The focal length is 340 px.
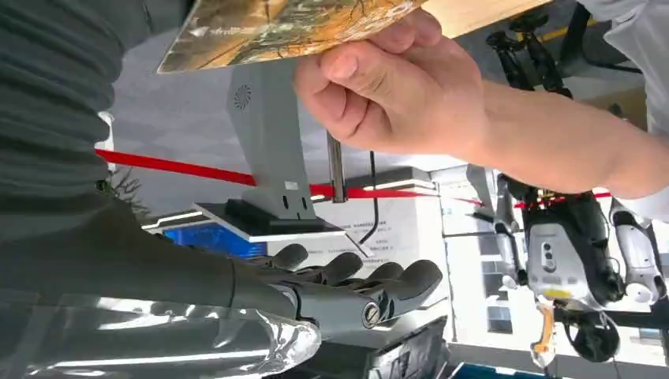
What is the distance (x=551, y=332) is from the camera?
159.0cm

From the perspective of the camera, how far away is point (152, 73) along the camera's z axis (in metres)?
2.08

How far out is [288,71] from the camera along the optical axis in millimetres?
1364

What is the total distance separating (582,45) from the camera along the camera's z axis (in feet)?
2.84

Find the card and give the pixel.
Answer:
[284, 24]

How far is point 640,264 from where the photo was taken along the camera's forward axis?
1.33 m
